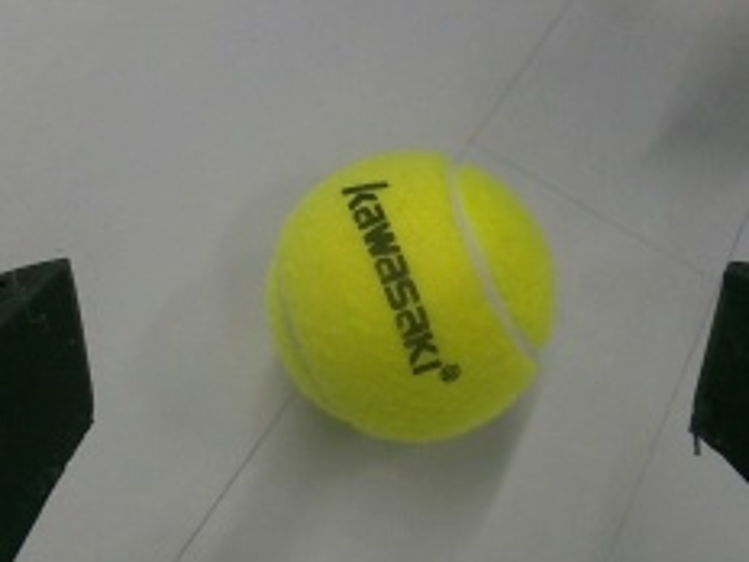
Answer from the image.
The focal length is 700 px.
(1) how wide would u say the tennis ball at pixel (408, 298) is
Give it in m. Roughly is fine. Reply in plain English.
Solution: From the image, the width of the tennis ball at pixel (408, 298) is estimated at 0.06 meters.
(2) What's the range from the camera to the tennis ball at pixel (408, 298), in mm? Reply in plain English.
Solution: The z-distance from the camera to the tennis ball at pixel (408, 298) is 135 millimeters.
